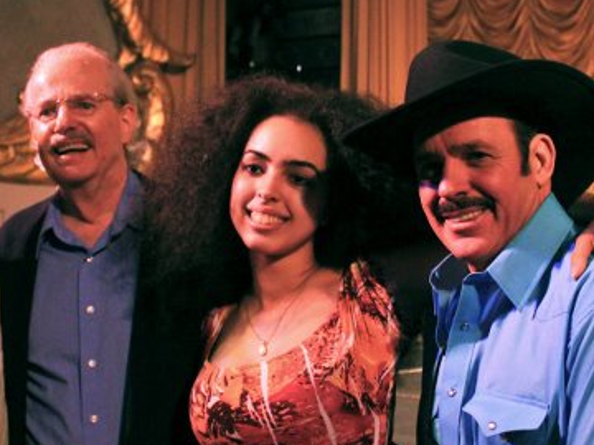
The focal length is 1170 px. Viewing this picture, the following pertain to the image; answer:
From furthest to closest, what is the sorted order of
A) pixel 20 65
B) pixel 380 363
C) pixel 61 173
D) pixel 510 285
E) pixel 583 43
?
pixel 583 43, pixel 20 65, pixel 61 173, pixel 380 363, pixel 510 285

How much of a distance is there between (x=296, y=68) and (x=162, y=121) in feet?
11.7

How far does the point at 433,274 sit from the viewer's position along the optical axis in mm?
1643

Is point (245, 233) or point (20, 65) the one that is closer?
point (245, 233)

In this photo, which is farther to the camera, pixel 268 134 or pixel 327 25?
pixel 327 25

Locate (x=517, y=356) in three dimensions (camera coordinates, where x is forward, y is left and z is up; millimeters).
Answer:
(1359, -252, -154)

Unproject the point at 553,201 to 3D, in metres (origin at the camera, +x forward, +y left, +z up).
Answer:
(1.44, -0.31, 0.03)

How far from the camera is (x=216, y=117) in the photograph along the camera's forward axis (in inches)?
79.8

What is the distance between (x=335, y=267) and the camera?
6.32 feet

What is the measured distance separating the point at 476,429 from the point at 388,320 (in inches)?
17.7

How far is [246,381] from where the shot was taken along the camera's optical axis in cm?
178

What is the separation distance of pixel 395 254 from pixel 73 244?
0.62 m

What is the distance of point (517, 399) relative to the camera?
4.39 ft

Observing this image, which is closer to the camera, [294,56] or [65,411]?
[65,411]

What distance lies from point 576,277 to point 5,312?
1.11 meters

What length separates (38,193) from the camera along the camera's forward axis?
6082mm

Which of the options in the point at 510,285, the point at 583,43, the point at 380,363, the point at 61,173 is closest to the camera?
the point at 510,285

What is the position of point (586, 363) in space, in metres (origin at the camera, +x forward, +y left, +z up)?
(1.27, -0.31, -0.15)

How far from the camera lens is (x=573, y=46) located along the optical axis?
29.0 feet

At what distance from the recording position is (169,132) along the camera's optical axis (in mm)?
2199

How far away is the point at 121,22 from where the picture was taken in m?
6.35

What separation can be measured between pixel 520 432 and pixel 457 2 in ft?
26.2

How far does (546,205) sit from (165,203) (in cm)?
85
